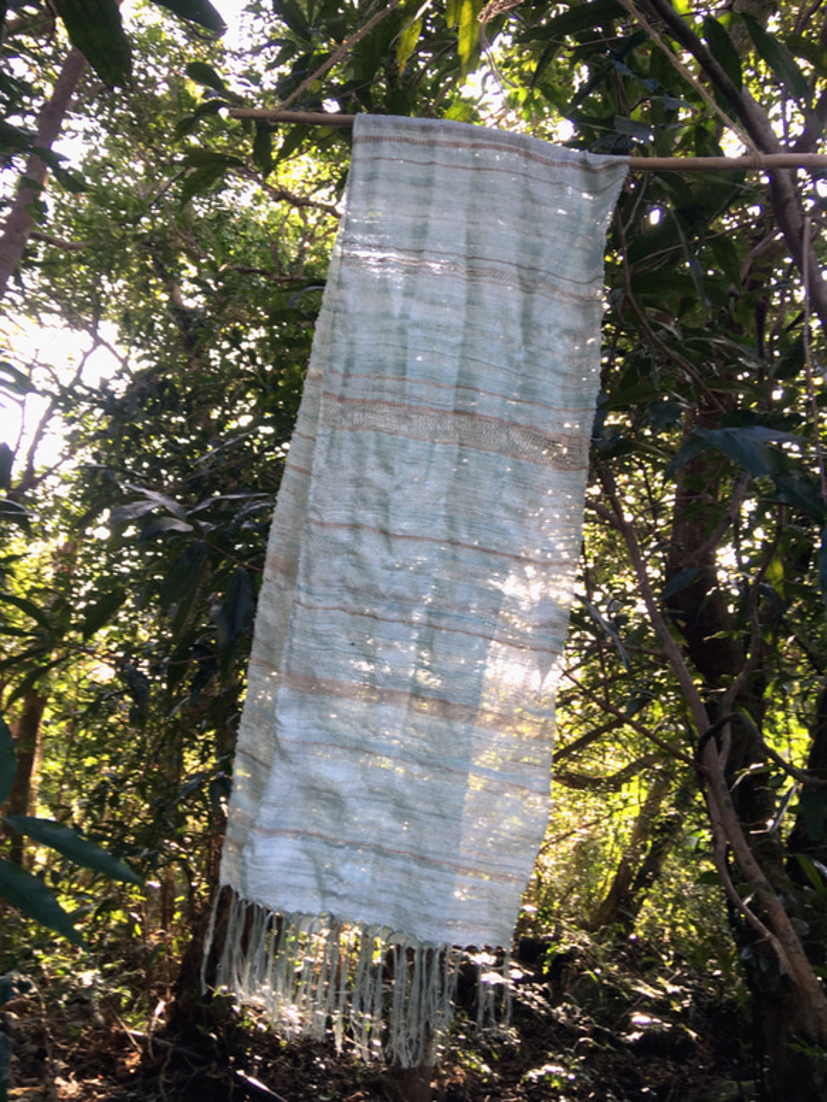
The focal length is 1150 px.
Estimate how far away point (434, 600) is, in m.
1.133
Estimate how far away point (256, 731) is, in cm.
116.1
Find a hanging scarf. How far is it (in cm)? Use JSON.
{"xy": [417, 585], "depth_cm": 113.2}
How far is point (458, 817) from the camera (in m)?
1.100
